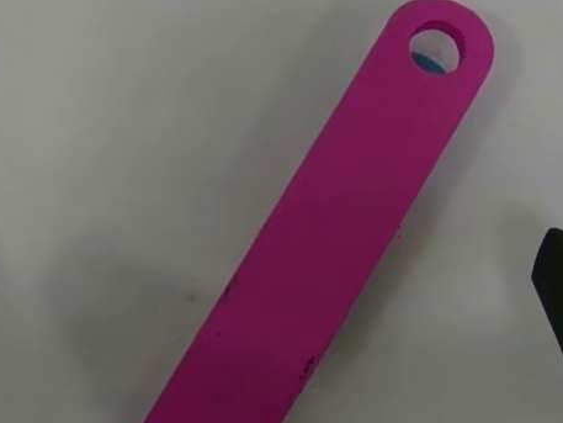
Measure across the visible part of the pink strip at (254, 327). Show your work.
True span ≈ 1.9 cm
Edge pixels: (216, 304), (315, 365)
Span in pixels = √((315 - 216)² + (365 - 304)²) = 116 px
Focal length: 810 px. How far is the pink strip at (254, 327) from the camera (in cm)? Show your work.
Depth = focal length × true span / span in pixels = 810 × 1.9 / 116 = 13.3 cm
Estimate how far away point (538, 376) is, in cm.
14.0
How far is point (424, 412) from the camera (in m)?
0.141
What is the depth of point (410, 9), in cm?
13.8
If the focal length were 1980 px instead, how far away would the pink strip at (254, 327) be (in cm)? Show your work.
Depth = focal length × true span / span in pixels = 1980 × 1.9 / 116 = 32.4 cm
